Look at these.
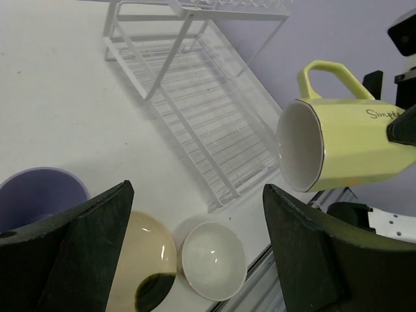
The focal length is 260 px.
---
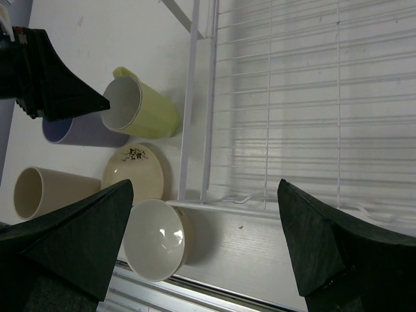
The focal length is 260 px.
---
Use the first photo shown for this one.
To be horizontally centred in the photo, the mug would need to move left.
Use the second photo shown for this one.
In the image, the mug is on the left.
